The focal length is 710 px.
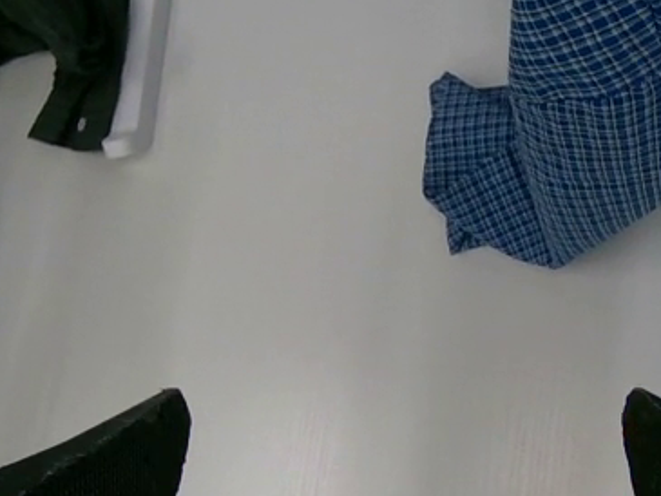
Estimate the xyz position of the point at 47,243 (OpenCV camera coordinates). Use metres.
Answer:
(-0.246, -0.003, 0.660)

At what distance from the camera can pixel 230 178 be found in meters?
0.588

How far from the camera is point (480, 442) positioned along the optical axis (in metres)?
0.438

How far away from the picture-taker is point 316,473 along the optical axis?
0.484 m

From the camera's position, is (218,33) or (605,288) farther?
(218,33)

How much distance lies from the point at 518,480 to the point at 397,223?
195 millimetres

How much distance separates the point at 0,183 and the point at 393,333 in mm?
432

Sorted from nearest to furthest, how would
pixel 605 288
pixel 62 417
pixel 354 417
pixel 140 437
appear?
pixel 140 437, pixel 605 288, pixel 354 417, pixel 62 417

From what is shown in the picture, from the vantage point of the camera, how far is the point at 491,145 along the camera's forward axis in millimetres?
455

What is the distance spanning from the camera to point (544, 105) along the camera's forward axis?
0.263 metres

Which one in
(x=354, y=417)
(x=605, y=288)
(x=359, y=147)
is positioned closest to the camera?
(x=605, y=288)

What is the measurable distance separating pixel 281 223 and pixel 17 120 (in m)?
0.326

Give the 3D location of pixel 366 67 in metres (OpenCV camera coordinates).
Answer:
(0.029, -0.138, 0.558)

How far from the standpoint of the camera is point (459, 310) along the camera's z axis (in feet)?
1.538

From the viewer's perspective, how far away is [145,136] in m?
0.633

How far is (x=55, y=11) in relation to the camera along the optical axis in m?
0.640

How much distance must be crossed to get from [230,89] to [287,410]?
0.273 m

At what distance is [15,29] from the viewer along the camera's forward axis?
70.5 centimetres

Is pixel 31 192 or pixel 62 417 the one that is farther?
pixel 31 192

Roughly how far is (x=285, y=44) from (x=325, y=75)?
0.170 ft

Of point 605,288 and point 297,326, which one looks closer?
point 605,288

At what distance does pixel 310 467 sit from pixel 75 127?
1.263 ft

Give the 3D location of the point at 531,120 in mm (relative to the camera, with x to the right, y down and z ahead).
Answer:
(81, -51, 281)
